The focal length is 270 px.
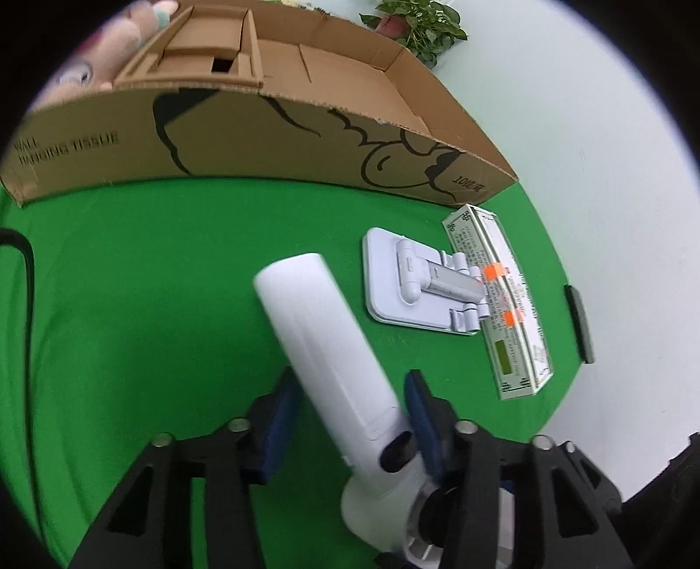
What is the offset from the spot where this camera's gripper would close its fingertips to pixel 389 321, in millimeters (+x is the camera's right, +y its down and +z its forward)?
(23, -24, 31)

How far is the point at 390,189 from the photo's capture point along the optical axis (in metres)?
0.211

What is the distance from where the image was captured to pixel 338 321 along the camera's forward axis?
0.109m

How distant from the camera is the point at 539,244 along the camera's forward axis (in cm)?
43.2

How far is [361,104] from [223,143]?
22.3cm

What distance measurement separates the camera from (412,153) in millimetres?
165

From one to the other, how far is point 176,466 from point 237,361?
0.064 metres

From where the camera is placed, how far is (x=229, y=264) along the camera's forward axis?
0.130m

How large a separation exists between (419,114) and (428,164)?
22.5cm

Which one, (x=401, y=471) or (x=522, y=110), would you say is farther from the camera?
(x=522, y=110)

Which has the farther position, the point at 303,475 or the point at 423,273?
the point at 423,273

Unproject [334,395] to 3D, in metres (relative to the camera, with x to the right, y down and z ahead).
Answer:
(-0.007, 0.036, 0.100)

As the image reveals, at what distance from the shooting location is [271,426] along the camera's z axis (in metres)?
0.078

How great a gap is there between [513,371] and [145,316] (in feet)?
0.840

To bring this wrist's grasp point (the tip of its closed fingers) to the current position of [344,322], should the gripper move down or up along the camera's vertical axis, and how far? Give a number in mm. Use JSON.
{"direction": "up", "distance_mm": 27}

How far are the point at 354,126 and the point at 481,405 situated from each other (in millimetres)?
219

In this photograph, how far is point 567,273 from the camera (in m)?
0.503

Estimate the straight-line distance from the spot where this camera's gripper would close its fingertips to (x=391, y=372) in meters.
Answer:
0.037

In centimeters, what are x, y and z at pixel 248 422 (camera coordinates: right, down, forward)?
(-3.4, 3.9, 7.6)

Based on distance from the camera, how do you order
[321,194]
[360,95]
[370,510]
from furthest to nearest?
[360,95]
[321,194]
[370,510]

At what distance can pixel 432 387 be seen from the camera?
0.555 feet

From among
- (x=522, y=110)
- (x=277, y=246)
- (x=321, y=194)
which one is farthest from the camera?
(x=522, y=110)

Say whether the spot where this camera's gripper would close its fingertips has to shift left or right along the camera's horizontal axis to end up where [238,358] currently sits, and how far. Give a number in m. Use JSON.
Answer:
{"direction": "left", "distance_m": 0.054}

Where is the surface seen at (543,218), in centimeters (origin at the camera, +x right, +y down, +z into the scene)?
(49.4, -22.0, 54.0)

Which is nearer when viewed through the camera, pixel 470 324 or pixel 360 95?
pixel 470 324

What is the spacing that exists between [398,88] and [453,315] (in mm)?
399

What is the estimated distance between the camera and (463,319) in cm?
19.1
